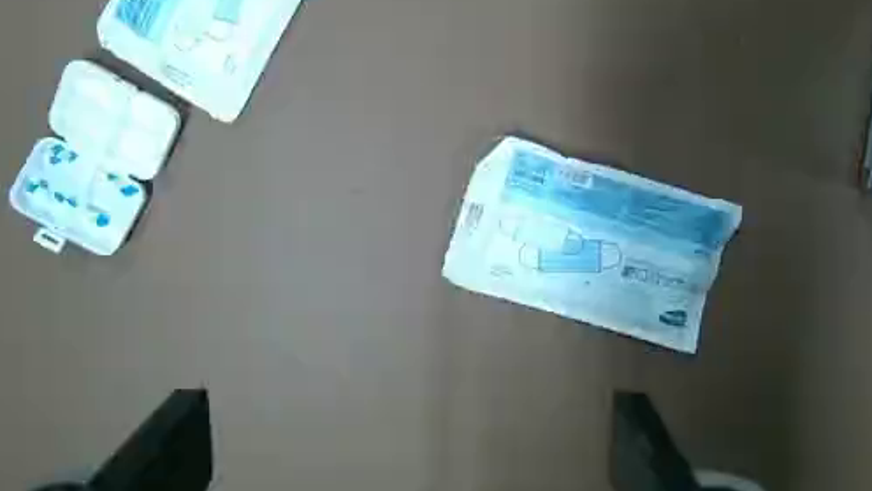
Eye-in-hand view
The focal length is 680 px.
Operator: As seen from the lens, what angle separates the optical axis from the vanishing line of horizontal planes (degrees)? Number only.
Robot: 76
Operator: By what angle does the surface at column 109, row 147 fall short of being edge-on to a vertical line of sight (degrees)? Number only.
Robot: 85
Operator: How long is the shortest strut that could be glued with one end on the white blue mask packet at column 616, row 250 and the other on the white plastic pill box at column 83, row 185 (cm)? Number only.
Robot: 26.3
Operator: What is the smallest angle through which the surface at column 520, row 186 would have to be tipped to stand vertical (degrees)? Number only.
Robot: 88
